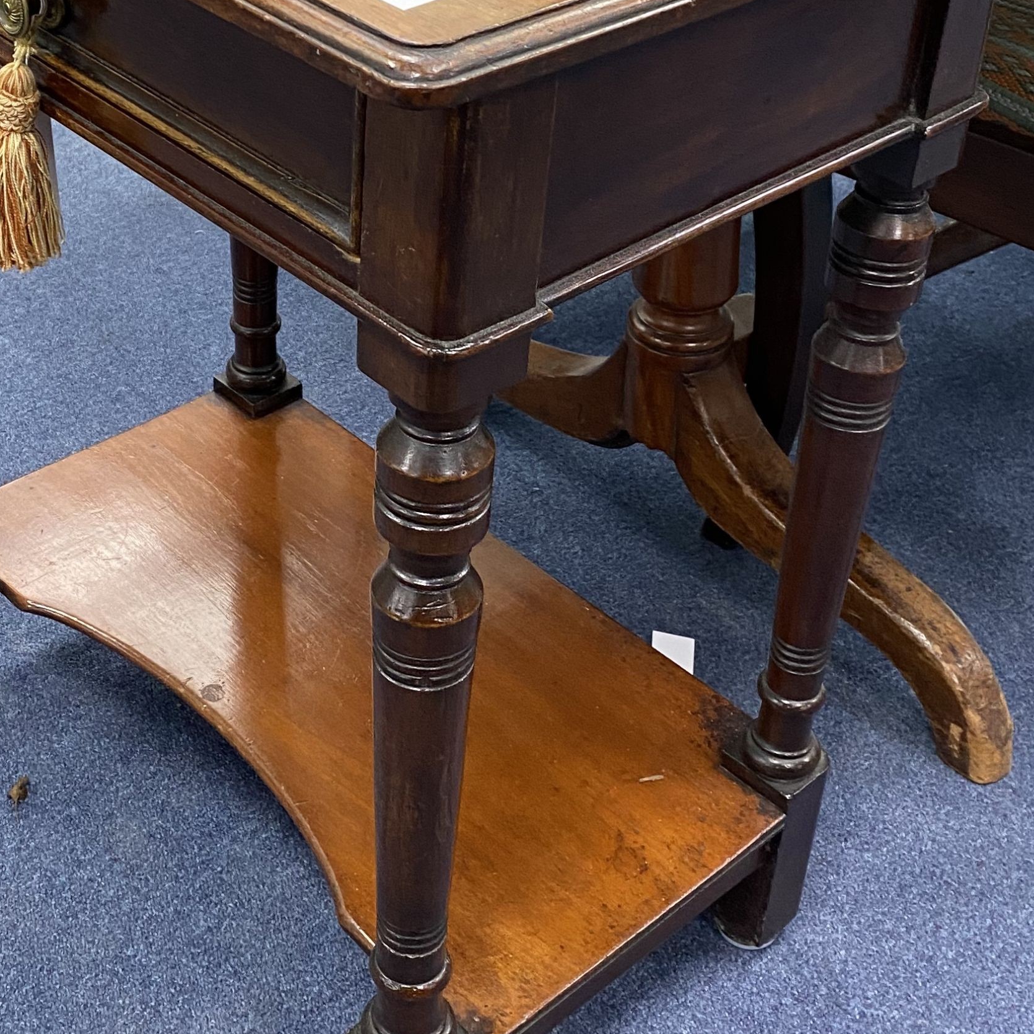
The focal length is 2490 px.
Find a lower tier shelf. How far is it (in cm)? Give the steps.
Position in the image: (293, 695)
Edge pixels: (56, 465), (702, 911)
Apparent span = √((702 − 56)² + (911 − 465)²) = 785 px
Physical span ≈ 56.6 cm
Depth = focal length × physical span ÷ apparent span = 2490 × 56.6 ÷ 785 = 179.5 cm
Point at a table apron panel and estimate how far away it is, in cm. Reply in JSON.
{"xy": [108, 36], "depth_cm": 134.3}
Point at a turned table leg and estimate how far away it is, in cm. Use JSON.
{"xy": [417, 821], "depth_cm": 137.8}
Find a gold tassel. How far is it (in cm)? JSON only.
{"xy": [6, 178], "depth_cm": 137.8}
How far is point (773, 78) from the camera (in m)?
1.284
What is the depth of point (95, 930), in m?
1.738
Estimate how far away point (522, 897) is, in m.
1.617
